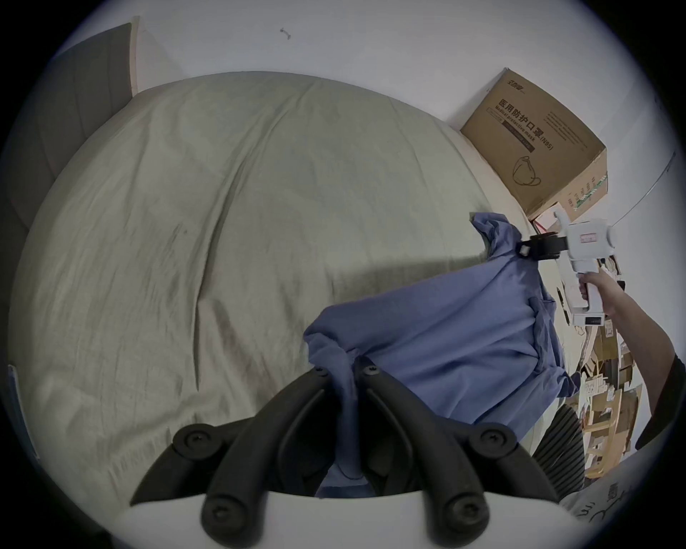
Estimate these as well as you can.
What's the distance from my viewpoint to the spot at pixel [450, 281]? 7.2 inches
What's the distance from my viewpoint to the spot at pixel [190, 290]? 5.3 inches
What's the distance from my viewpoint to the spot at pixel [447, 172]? 14.8 inches
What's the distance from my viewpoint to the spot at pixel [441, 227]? 10.5 inches
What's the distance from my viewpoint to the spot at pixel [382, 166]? 11.3 inches
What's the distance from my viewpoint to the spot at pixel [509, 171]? 23.3 inches
